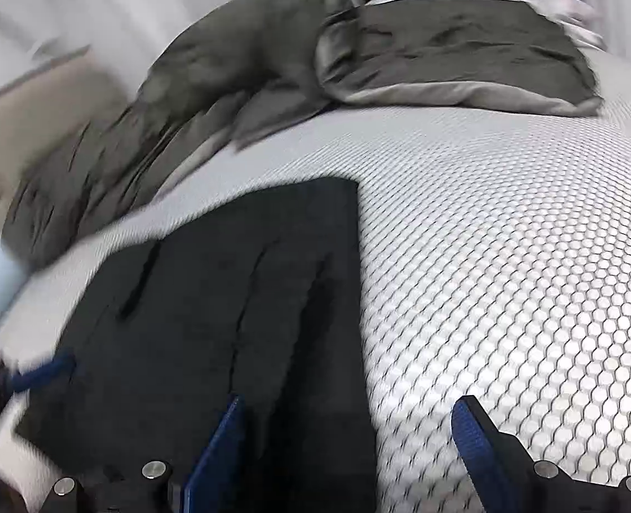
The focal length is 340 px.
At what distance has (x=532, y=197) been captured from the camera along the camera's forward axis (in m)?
0.22

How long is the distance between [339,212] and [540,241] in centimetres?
14.6

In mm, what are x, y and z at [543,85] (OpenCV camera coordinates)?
(280, -237, 327)

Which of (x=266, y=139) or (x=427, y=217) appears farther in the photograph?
(x=266, y=139)

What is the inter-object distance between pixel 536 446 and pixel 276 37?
2.311ft

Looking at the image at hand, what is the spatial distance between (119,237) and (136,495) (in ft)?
1.79

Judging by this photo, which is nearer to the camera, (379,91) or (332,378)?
(332,378)

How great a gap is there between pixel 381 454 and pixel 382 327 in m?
0.07

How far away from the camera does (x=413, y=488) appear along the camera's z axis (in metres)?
0.11

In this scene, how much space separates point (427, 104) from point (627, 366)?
1.393ft

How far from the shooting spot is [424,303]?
18.4 centimetres

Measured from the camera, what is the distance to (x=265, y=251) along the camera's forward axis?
235 millimetres

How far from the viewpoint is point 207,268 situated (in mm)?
244

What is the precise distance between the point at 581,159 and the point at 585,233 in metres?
0.11

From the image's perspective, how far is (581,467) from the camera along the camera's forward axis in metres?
0.09

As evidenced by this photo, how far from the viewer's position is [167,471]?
0.07 metres

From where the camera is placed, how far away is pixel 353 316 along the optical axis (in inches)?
7.26

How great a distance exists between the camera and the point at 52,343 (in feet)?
1.20

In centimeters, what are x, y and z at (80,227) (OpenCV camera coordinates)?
(-53.5, -8.8, 64.5)

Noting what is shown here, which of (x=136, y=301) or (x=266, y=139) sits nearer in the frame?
(x=136, y=301)

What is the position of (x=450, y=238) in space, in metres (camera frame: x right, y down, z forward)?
(0.089, -0.014, 0.215)

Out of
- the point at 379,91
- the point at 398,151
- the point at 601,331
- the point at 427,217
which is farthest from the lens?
the point at 379,91

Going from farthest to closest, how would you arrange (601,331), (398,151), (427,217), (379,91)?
(379,91)
(398,151)
(427,217)
(601,331)
